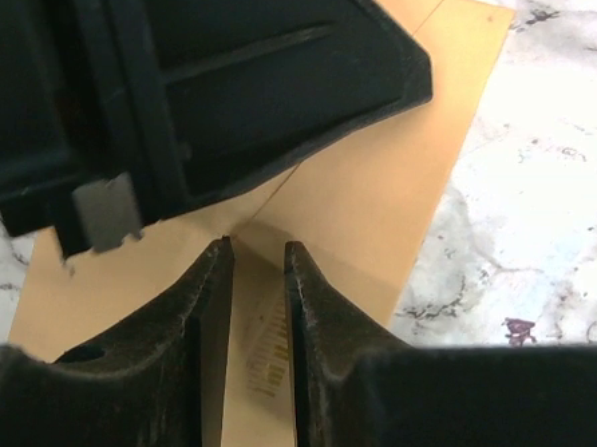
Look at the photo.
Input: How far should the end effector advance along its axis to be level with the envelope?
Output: 1.0 centimetres
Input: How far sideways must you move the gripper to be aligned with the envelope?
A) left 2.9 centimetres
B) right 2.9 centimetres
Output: B
